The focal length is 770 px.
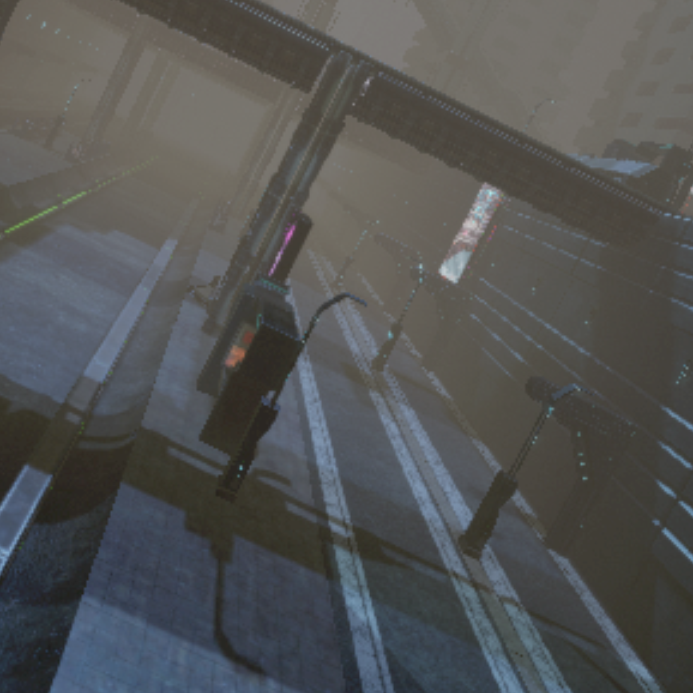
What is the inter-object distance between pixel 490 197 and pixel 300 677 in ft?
121

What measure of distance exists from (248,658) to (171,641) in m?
1.48

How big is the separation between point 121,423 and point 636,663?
14.9m

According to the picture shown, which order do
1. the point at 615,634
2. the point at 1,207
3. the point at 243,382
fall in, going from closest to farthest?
the point at 243,382, the point at 615,634, the point at 1,207

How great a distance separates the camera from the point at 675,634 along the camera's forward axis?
23.1 metres

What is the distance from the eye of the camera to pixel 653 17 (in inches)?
2765

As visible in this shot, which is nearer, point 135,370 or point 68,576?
point 68,576

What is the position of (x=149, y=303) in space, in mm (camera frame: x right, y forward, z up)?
(-8778, 33428, 2059)

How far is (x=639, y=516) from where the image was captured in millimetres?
25520

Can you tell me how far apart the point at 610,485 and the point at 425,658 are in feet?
38.9

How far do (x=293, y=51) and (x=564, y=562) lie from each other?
19.6 meters

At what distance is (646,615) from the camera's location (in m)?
24.2

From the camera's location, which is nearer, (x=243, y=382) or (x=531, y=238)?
(x=243, y=382)

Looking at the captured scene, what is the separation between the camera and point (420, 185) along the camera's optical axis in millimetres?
63710

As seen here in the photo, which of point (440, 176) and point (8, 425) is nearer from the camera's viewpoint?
point (8, 425)

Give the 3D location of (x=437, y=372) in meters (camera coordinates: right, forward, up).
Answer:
(4.80, 44.89, -0.98)

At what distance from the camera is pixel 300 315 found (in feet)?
136

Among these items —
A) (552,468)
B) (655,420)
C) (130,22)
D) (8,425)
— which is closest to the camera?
(8,425)

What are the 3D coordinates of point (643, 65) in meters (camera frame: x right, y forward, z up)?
(26.19, 68.33, 25.36)

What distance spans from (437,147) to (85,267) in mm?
16475

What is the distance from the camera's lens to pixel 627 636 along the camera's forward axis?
2471 cm

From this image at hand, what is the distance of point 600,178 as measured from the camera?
30.2m

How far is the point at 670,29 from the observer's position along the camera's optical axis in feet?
219
